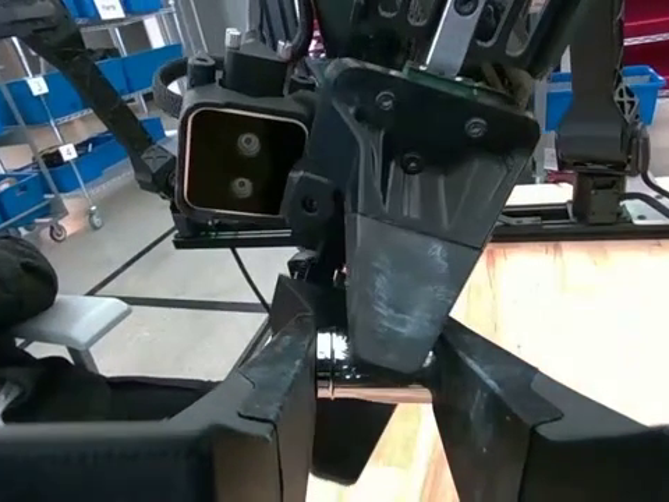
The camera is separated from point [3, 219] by 113.8 in.
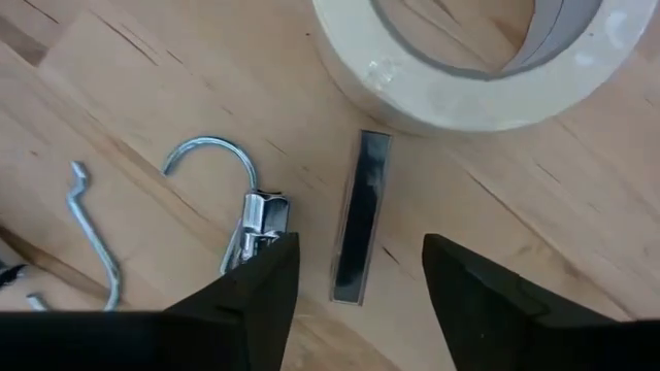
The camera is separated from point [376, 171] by 5.2 in.
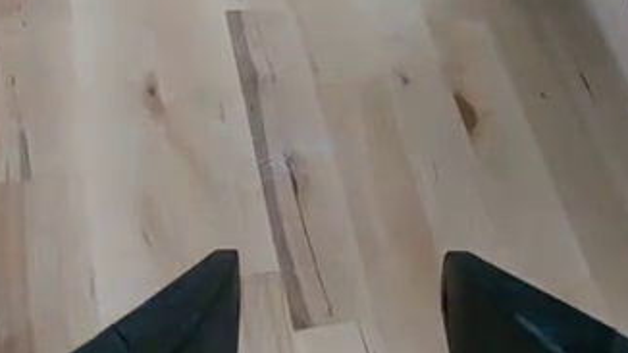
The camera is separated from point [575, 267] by 14.1 in.
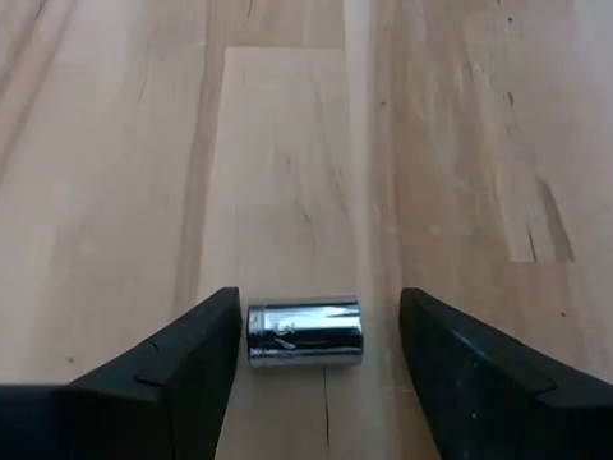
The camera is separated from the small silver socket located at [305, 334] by 3.7 in.
